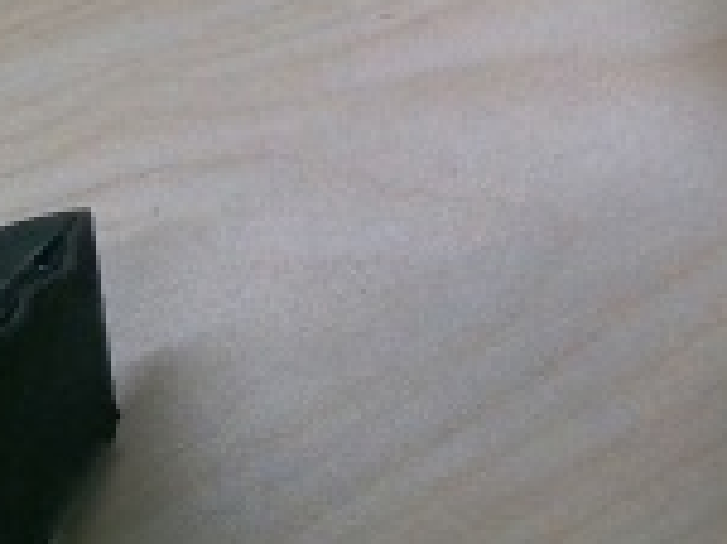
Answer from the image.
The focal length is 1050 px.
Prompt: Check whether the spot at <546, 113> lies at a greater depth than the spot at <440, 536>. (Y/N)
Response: Y.

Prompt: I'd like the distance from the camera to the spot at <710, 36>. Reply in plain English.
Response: It's roughly 122 mm from the lens.

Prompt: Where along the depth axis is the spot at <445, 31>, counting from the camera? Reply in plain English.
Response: 124 mm or so.

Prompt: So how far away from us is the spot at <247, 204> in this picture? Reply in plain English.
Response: Somewhere near 115 mm.

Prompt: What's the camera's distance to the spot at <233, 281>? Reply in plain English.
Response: Depth: 111 mm.

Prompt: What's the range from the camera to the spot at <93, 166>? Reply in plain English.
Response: Maybe 118 mm.

